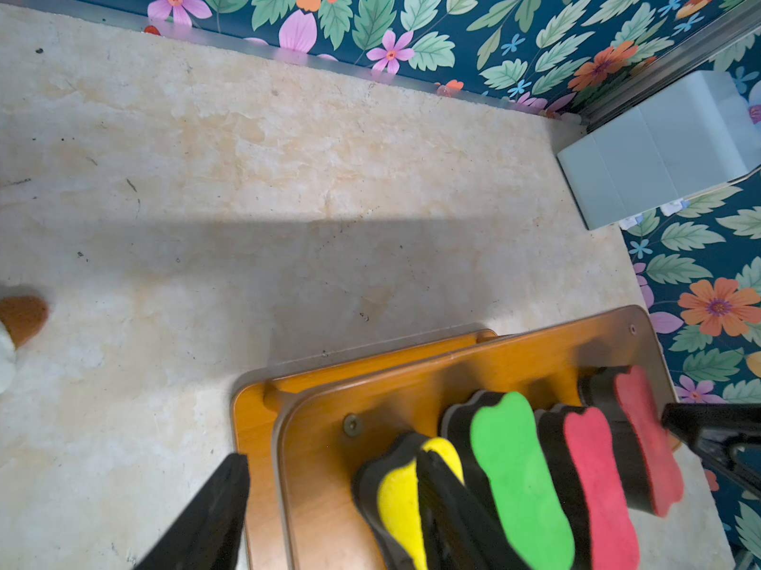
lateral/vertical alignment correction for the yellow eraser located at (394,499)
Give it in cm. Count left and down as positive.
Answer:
-2, 2
